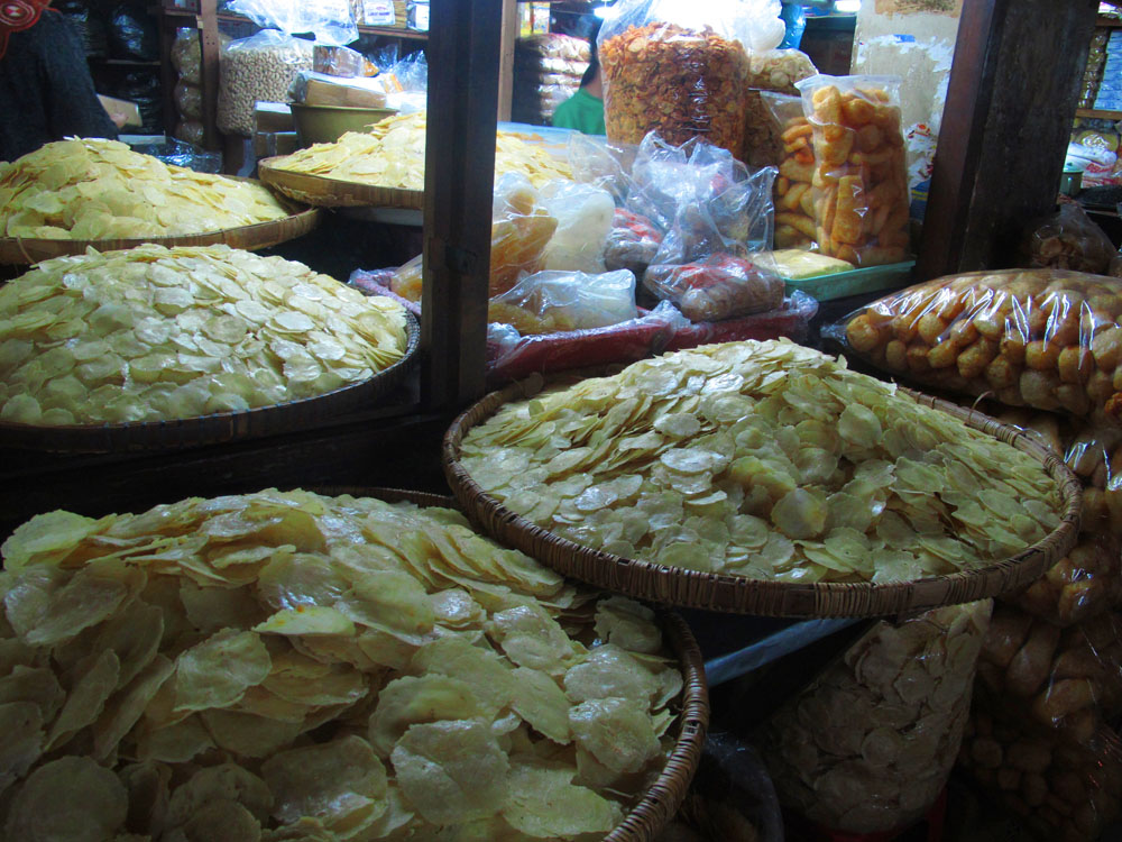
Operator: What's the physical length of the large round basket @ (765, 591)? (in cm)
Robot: 62.0 centimeters or so.
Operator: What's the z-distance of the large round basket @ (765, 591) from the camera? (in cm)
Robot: About 107.1 centimeters.
